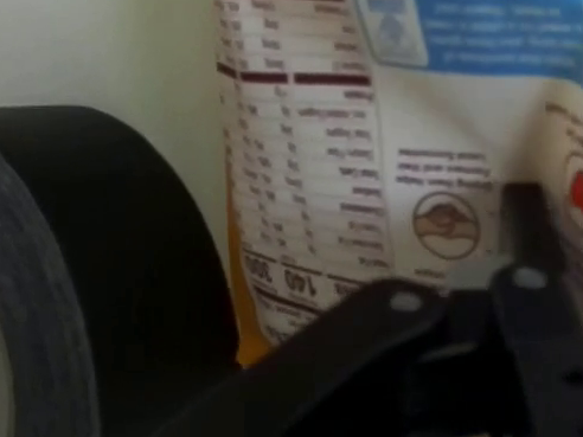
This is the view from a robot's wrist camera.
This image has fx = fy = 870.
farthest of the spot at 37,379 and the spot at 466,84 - The spot at 37,379
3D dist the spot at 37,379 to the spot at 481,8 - 16.0cm
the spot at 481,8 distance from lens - 14.1cm
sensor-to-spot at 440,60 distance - 15.0cm
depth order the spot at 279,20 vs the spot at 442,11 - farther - The spot at 279,20
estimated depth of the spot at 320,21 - 16.3cm
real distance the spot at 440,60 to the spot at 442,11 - 0.9cm
